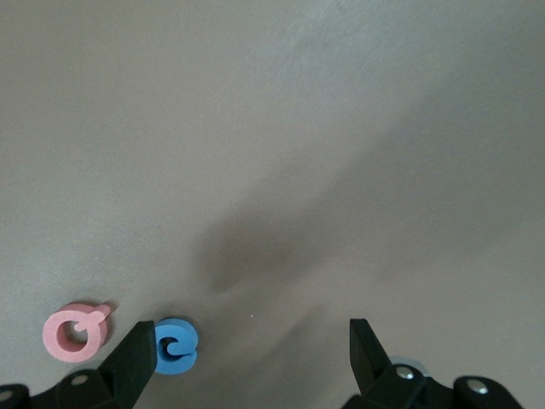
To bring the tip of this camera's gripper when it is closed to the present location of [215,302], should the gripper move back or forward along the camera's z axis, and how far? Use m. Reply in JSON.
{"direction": "forward", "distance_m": 0.032}

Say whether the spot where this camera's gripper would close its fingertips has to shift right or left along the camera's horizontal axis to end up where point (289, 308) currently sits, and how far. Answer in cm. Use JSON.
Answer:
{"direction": "right", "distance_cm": 2.0}

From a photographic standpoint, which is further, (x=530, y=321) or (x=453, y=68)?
(x=530, y=321)

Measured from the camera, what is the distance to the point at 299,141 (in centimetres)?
18.6

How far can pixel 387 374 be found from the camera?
0.104m

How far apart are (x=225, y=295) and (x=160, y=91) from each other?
12.1cm

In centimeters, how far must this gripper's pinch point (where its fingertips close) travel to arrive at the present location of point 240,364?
5.5

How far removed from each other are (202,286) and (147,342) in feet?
0.188

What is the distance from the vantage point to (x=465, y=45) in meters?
0.183

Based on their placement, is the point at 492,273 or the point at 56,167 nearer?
the point at 56,167

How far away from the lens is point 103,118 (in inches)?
7.04

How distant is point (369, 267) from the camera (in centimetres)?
19.8

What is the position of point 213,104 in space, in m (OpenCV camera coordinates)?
(-0.034, -0.056, 0.181)

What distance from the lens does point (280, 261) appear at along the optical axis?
0.195 m

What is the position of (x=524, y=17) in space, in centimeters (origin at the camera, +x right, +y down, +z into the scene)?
(13.9, -10.5, 18.3)

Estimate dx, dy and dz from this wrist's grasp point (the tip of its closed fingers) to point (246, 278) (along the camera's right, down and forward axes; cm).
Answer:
(-0.6, -1.7, 3.1)

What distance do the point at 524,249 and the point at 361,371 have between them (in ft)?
0.478

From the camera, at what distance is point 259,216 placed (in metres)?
0.190

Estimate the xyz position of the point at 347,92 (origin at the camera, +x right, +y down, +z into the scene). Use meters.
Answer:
(0.041, -0.063, 0.183)

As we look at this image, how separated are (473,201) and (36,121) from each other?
0.253m

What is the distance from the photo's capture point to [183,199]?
187 millimetres

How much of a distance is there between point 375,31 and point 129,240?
0.593ft

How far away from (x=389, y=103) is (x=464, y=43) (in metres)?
0.054

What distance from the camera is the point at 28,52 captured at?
0.566 feet
